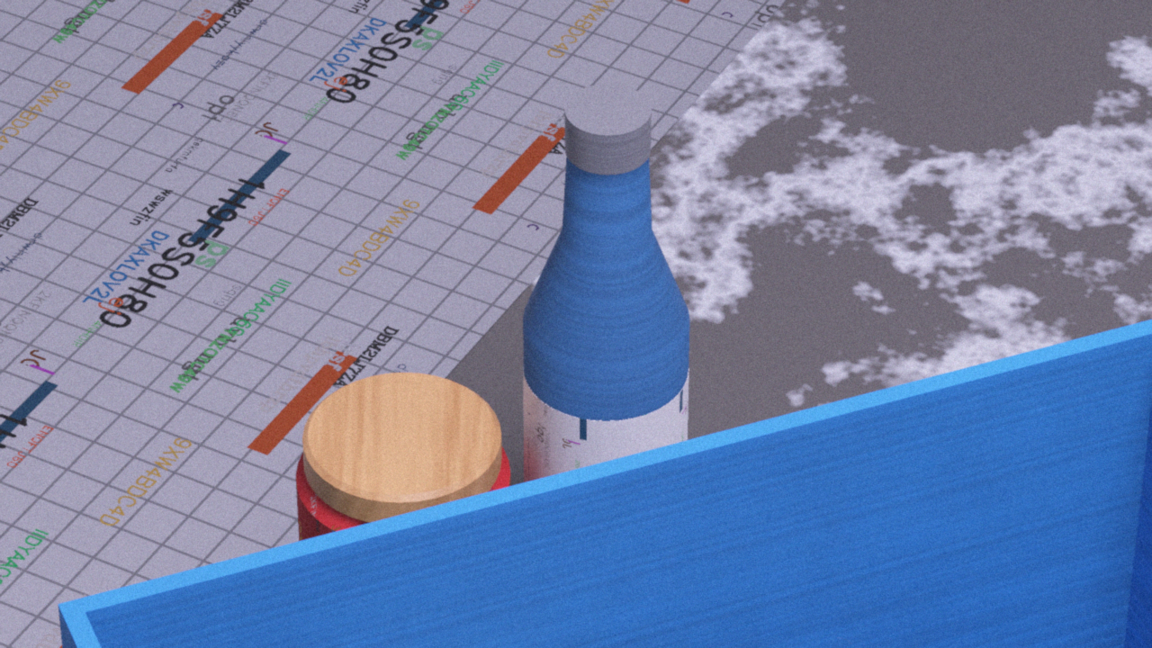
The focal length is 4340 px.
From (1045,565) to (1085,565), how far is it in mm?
17

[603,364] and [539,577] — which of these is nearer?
[539,577]

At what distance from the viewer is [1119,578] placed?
1492mm

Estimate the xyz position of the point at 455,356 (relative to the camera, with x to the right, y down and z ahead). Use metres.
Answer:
(-0.085, 0.023, 3.055)

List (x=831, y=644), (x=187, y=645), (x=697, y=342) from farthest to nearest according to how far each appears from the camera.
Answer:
(x=697, y=342) → (x=831, y=644) → (x=187, y=645)

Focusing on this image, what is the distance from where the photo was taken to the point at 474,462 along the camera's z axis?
156.5 cm

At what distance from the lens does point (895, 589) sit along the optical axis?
145.3 cm

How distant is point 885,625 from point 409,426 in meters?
0.213

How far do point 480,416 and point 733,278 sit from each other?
24.3cm

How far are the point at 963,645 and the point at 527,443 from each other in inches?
7.61

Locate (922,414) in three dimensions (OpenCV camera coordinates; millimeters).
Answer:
(112, 29, 1407)

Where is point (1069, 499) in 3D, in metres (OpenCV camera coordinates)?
(0.166, 0.059, 1.458)

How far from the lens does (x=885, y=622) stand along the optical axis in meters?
1.460

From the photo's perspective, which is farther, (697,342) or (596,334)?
(697,342)

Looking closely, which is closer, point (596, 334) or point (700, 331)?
point (596, 334)

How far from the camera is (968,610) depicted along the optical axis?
1.473 metres

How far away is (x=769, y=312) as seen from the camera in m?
1.783

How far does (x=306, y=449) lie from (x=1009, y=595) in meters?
0.267

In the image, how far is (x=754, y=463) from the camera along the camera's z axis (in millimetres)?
1391

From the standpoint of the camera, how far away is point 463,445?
1572mm

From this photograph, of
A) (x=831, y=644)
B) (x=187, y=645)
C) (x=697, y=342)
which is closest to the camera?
(x=187, y=645)

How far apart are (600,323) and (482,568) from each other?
181mm

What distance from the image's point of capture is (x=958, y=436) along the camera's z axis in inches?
55.90
